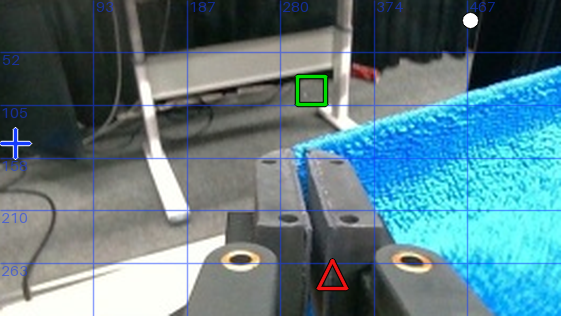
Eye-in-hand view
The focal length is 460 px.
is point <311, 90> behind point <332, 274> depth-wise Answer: Yes.
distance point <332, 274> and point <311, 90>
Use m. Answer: ~2.08 meters.
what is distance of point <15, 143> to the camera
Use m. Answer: ~1.50 meters.
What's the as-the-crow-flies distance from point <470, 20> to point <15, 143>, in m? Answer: ~2.17 meters.
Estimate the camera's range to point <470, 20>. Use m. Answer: ~2.42 meters.
